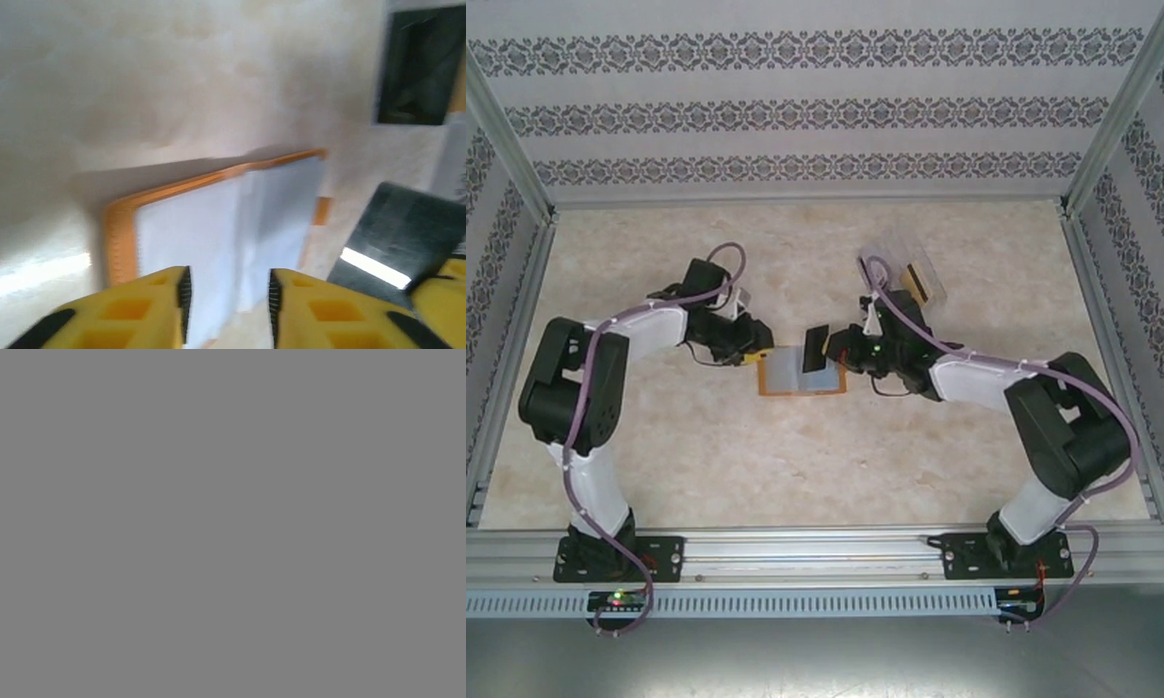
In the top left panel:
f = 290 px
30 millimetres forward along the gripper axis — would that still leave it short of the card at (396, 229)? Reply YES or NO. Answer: YES
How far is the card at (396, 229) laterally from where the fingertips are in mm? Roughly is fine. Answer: right by 83
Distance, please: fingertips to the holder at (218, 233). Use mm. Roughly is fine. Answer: 49
